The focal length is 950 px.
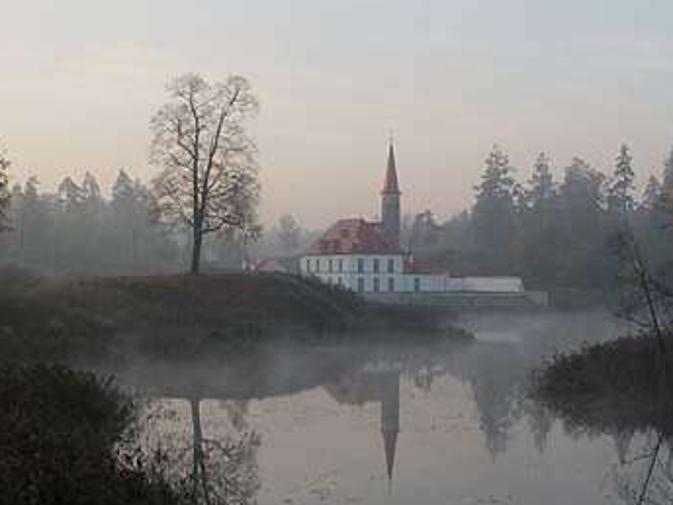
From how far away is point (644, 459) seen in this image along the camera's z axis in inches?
718

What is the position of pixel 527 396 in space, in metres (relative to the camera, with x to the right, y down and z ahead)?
(5.62, 4.24, 27.58)

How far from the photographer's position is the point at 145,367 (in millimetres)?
33746

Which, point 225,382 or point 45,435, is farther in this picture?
point 225,382

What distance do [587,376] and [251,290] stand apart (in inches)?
1059

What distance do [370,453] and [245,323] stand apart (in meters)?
27.1

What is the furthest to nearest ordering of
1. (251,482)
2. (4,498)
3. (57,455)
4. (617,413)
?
(617,413)
(251,482)
(57,455)
(4,498)

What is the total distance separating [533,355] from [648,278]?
1981 cm

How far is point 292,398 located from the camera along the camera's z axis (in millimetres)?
26535

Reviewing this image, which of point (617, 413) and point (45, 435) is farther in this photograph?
point (617, 413)

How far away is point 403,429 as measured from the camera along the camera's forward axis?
2141cm

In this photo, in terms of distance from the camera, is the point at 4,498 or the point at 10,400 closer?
the point at 4,498

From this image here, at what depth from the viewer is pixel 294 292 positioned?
52.9 meters

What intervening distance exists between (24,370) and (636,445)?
12.8 metres

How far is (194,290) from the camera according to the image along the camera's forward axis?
48965mm

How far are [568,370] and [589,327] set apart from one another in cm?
4193

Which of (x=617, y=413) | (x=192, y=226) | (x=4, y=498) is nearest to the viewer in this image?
(x=4, y=498)

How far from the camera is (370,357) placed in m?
41.0

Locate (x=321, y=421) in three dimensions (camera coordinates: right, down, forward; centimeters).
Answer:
(-34, 400, 2239)

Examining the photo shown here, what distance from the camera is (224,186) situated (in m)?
55.7

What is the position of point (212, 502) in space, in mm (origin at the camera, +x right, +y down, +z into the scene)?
(-1791, 3608, 13733)

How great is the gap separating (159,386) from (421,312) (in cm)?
3481

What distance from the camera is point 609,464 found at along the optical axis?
17641 mm
